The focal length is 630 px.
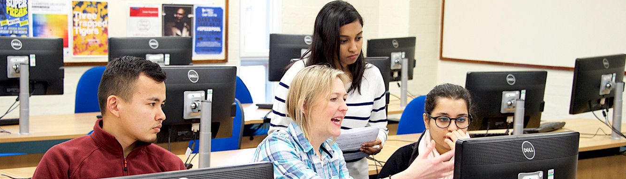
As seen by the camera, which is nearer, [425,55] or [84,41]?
[84,41]

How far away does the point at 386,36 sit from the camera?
635cm

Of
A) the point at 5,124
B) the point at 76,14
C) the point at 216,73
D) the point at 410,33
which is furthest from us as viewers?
the point at 410,33

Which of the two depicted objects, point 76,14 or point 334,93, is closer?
point 334,93

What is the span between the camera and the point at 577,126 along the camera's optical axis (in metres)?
3.97

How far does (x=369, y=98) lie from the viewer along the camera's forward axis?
2.43 m

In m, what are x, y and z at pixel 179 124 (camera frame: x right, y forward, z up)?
(-0.52, 2.46, -0.14)

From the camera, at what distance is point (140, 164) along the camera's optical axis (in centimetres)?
174

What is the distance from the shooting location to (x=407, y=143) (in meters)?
3.27

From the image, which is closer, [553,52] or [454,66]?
[553,52]

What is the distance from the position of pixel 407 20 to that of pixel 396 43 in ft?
5.93

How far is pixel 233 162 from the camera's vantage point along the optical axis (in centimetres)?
279

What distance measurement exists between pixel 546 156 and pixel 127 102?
1.10 metres

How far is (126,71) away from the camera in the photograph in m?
1.72

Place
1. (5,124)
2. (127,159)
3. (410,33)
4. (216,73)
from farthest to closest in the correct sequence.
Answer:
(410,33)
(5,124)
(216,73)
(127,159)

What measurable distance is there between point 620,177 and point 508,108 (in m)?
1.06

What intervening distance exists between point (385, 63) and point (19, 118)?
6.35ft

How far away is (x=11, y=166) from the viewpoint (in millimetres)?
3166

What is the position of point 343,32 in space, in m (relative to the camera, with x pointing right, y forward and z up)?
(0.12, 2.38, 0.21)

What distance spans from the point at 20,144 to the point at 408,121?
207 centimetres

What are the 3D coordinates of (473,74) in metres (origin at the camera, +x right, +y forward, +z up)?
(0.77, 3.04, 0.07)

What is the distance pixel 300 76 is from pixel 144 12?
12.4 feet

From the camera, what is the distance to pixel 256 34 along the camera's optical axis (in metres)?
5.93
